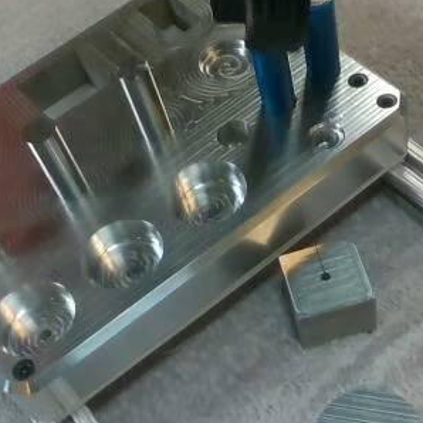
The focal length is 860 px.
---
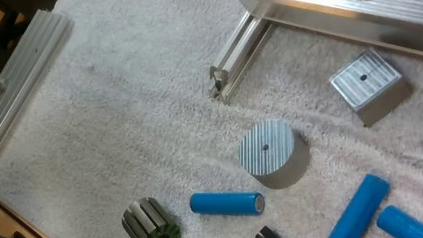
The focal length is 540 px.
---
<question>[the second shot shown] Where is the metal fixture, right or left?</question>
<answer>right</answer>
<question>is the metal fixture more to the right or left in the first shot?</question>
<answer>left</answer>
